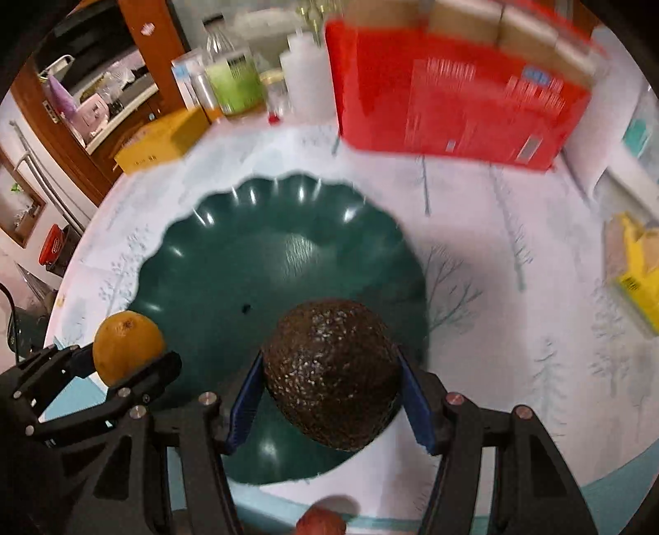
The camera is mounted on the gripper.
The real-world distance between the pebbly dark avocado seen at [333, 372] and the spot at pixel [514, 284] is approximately 17.2 cm.
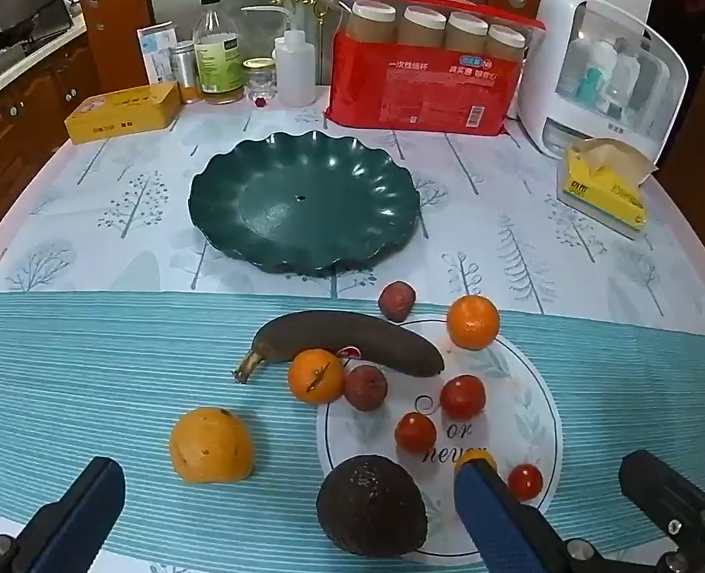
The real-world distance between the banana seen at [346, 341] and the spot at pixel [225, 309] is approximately 11.3 cm.
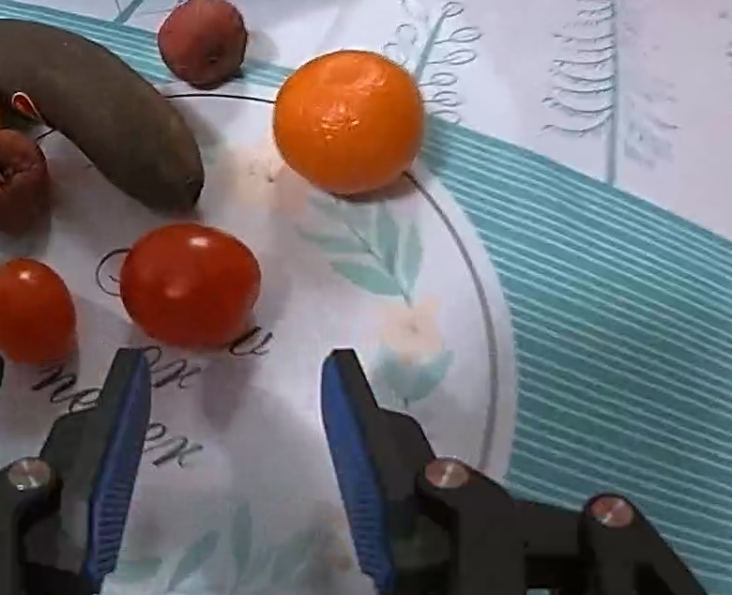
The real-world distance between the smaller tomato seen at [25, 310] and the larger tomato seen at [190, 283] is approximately 4.6 cm.
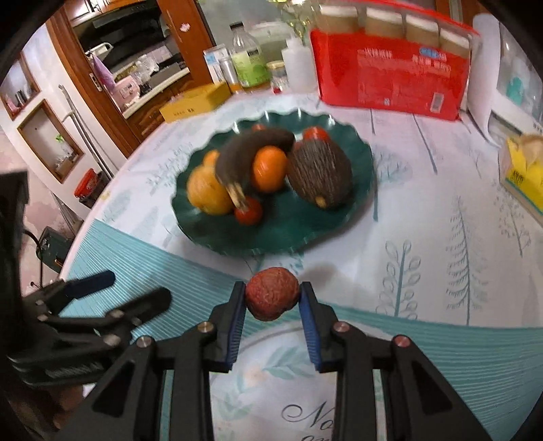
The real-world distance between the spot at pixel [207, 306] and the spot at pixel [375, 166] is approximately 23.7 cm.
